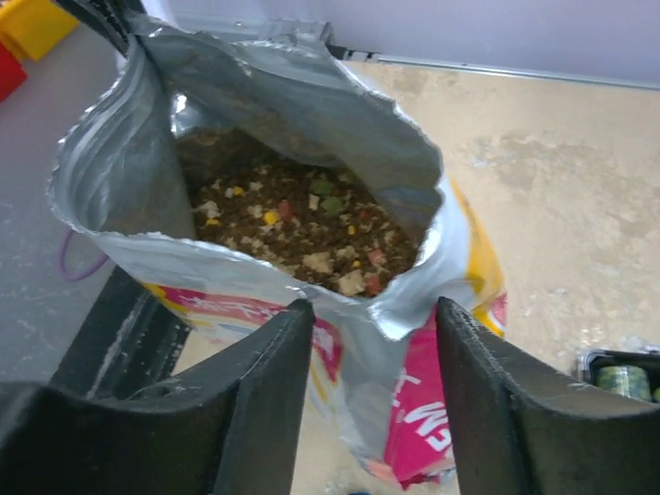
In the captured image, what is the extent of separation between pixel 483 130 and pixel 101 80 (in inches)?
21.30

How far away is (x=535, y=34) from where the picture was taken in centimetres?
57.4

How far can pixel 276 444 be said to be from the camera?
103 mm

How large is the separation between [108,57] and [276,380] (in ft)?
2.452

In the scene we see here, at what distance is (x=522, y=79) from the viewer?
568mm

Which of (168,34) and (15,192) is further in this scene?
(15,192)

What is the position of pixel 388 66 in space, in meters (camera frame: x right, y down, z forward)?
(0.082, -0.250, 0.617)

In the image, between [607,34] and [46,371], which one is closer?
[46,371]

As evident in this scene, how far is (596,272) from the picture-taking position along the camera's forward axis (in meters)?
0.422

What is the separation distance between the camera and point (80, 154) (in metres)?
0.194

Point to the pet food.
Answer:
(290, 217)

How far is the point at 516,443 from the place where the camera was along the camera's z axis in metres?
0.062

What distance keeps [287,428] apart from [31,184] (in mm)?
609

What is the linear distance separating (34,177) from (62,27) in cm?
28.2

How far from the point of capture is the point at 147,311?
1.561 ft

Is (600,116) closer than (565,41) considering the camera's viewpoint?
Yes

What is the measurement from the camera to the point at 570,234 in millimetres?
446

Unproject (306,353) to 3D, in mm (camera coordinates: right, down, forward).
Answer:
(-7, 34, 144)
